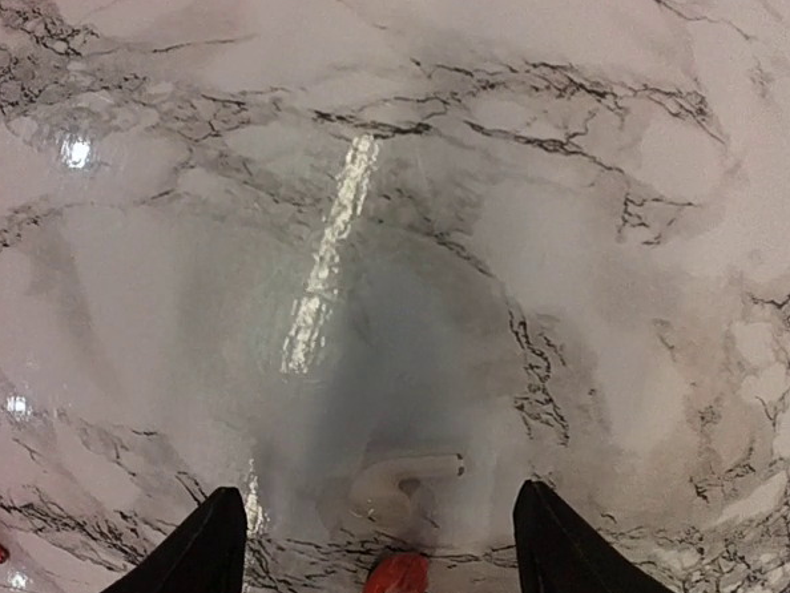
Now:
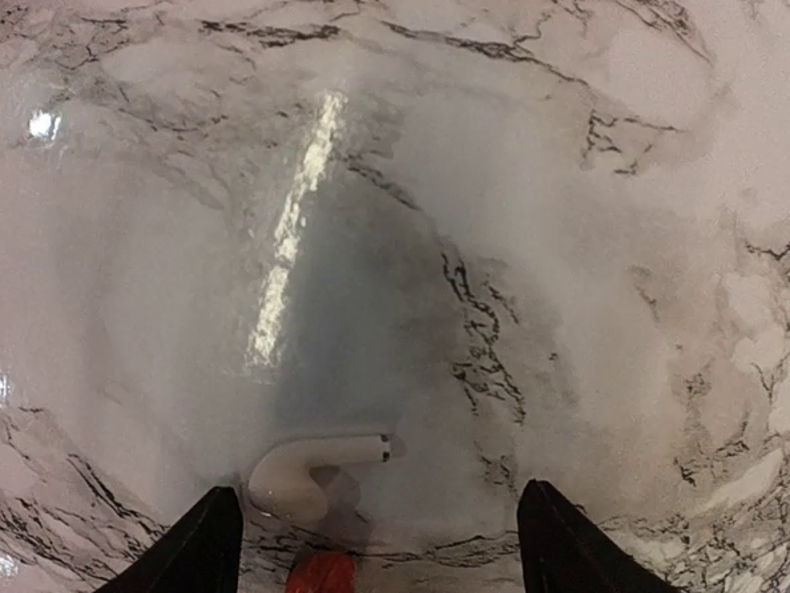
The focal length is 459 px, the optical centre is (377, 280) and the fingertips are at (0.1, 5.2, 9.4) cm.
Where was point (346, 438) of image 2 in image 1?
[429, 456]
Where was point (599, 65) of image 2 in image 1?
[632, 154]
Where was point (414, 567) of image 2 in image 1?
[473, 567]
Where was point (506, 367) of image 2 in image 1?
[555, 400]
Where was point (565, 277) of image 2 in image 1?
[602, 328]
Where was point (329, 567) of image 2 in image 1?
[408, 565]
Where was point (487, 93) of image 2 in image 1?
[545, 182]
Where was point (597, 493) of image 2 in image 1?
[625, 506]
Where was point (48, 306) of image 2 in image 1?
[170, 344]
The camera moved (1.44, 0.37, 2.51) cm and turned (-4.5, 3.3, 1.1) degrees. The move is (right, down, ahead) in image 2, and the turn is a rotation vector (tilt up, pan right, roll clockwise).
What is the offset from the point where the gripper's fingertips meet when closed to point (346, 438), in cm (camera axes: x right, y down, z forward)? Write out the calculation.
In image 1: (429, 456)
Lens distortion: too large to triangulate
Estimated depth ≈ 9.6 cm
Right of the camera = (x − centre x) × depth ÷ focal length = (346 − 377) × 9.6 ÷ 459 = -0.6 cm
Down from the camera = (y − centre y) × depth ÷ focal length = (438 − 280) × 9.6 ÷ 459 = 3.3 cm
Offset = (right, down, depth) − fingertips = (-0.6, 3.3, 9.6) − (0.1, 5.2, 9.4) = (-0.7, -1.9, 0.2) cm
Would the fingertips close on that exact spot? maybe
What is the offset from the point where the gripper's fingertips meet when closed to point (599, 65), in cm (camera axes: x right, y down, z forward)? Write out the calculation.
In image 1: (632, 154)
Lens distortion: too large to triangulate
Estimated depth ≈ 9.2 cm
Right of the camera ≈ 5.2 cm
Down from the camera ≈ -5.1 cm
Offset = (right, down, depth) − fingertips = (5.2, -5.1, 9.2) − (0.1, 5.2, 9.4) = (5.1, -10.3, -0.2) cm
Would the fingertips close on that exact spot? no
